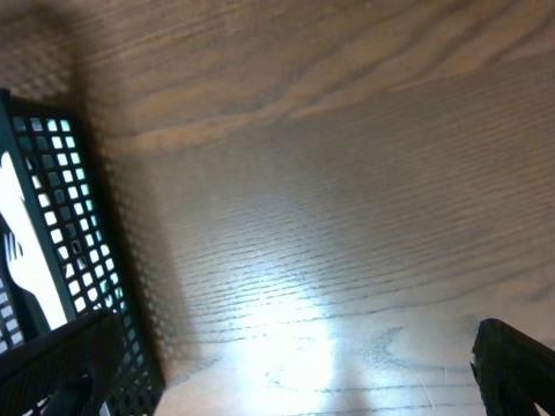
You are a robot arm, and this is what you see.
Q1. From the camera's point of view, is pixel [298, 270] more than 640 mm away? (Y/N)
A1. N.

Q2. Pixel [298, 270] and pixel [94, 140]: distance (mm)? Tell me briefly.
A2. Pixel [298, 270] and pixel [94, 140] are 196 mm apart.

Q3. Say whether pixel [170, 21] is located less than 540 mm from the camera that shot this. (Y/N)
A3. Y.

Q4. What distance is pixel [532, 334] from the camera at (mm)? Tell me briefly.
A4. From where the picture was taken, pixel [532, 334] is about 280 mm away.

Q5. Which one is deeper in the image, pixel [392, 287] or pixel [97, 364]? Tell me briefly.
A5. Of pixel [97, 364] and pixel [392, 287], the camera is farther from pixel [392, 287].

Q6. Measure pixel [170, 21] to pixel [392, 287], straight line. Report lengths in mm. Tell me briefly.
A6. Pixel [392, 287] lies at a distance from pixel [170, 21] of about 263 mm.

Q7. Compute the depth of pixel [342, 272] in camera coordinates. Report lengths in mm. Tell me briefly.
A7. Measured from the camera, pixel [342, 272] is 296 mm away.

